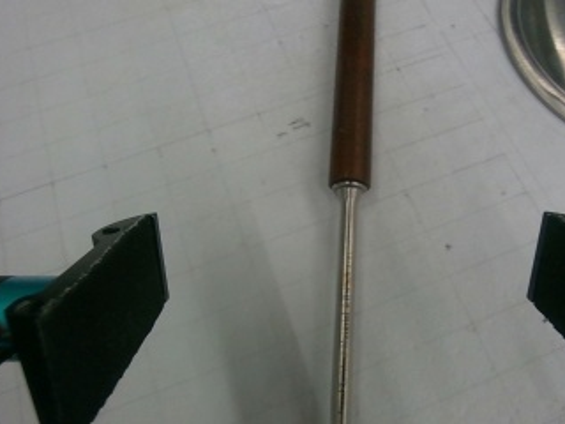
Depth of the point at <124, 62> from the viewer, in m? 0.193 metres.
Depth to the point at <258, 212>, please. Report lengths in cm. 16.1 centimetres.
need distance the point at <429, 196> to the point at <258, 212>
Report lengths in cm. 7.2 centimetres.
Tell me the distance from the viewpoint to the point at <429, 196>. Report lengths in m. 0.157 metres.
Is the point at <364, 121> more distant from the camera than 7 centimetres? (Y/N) Y.
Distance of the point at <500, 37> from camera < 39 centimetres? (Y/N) Y.
